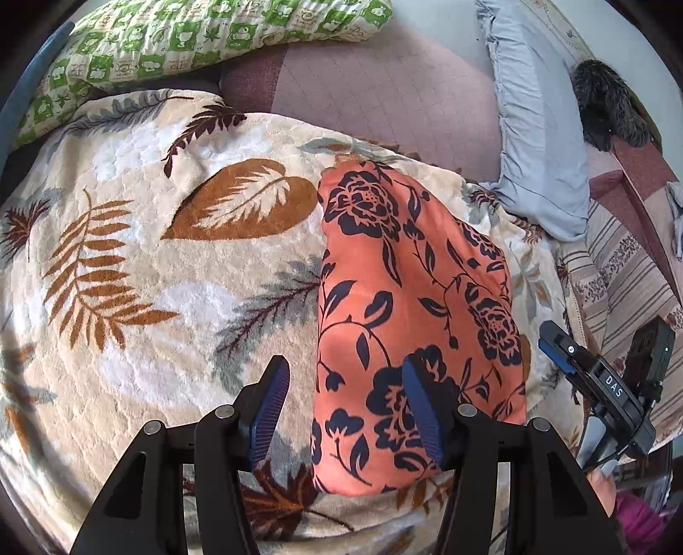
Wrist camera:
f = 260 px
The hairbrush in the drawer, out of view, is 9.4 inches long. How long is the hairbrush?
The hairbrush is 9.4 inches long.
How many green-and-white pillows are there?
There is one green-and-white pillow.
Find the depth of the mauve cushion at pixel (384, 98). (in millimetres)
333
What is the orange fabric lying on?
A cream leaf-print blanket
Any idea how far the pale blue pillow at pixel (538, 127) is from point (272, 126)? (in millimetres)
411
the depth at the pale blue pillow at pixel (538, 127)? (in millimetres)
280
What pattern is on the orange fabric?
It has dark flowers with leafy vines.
